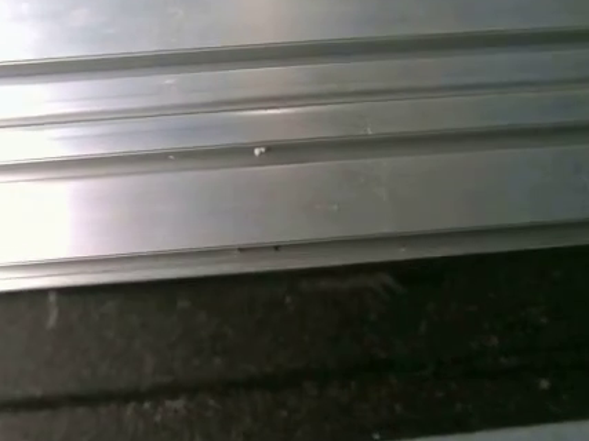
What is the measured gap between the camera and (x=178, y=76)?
221 mm

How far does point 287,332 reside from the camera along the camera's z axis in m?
0.04

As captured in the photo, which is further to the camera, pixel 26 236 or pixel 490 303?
pixel 26 236

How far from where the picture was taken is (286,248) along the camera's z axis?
221 mm

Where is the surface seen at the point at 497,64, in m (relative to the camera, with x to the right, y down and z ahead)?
(0.084, -0.064, 0.229)

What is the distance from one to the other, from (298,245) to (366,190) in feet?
0.12

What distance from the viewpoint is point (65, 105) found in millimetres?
218

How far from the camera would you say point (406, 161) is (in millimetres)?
224

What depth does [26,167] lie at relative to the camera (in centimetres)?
21.6

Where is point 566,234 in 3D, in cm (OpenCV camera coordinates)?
(11.2, 0.6, 22.6)

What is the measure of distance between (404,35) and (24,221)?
17.1 centimetres

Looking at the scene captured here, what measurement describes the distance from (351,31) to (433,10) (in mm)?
36

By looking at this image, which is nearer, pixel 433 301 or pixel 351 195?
pixel 433 301

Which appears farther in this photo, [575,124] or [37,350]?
[575,124]

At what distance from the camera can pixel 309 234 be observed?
221 mm

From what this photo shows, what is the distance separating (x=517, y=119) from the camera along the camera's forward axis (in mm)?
227

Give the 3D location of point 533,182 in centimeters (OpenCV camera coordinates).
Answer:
(9.8, -1.5, 22.6)

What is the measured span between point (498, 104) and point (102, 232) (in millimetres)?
169

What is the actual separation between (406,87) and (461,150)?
3.4cm

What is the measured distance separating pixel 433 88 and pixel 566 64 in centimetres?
5.7

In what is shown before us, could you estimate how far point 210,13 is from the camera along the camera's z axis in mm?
224
